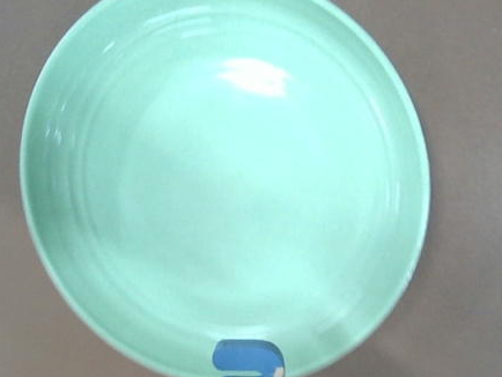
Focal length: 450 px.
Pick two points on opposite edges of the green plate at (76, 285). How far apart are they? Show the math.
Real size ≈ 19.6 cm
Opposite edges: (20, 176), (429, 176)
Size in the image = 429 - 20 = 409 px
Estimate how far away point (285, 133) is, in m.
0.22
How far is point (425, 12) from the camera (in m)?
0.20
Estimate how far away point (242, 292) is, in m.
0.25
